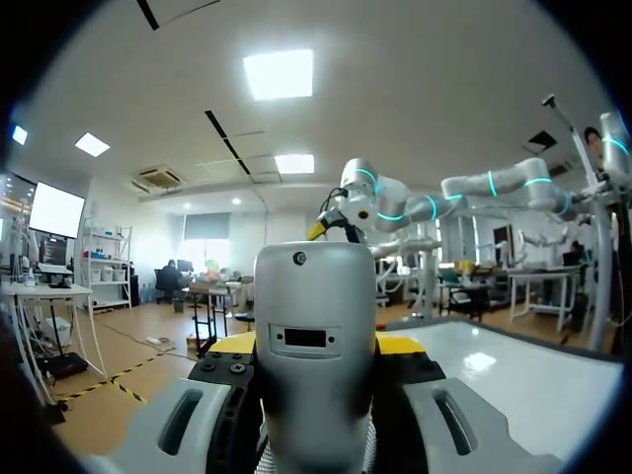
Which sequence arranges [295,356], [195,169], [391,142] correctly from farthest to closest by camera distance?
[195,169] → [391,142] → [295,356]

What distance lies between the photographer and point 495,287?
123.70 inches

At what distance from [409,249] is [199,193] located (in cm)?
394.9

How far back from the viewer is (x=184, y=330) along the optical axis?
95.70 inches

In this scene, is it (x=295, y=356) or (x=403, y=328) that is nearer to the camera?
(x=295, y=356)

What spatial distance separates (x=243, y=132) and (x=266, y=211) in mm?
2778

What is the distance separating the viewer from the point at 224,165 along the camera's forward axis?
3.053m

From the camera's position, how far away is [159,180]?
3.042m

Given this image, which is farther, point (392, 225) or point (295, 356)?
point (392, 225)

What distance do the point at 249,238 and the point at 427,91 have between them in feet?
14.845

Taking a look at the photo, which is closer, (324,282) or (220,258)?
(324,282)

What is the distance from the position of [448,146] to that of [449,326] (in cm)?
295.8

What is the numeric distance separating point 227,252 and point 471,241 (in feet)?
19.153

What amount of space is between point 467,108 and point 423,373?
2.746 m

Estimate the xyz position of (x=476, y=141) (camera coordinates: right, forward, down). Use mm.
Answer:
(2272, 2146, -1495)

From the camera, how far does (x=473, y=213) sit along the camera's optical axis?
13.332 ft

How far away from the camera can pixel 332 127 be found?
2320 millimetres

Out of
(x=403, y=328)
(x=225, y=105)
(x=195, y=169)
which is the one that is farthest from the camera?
(x=195, y=169)

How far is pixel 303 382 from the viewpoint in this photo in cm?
6.9

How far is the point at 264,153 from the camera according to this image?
9.353 feet

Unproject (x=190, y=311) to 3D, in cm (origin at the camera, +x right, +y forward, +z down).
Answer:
(-269.1, 354.5, 139.3)

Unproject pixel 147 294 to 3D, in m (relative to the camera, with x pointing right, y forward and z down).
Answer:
(-4.093, 3.582, 1.201)

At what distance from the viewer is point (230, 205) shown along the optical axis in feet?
15.083
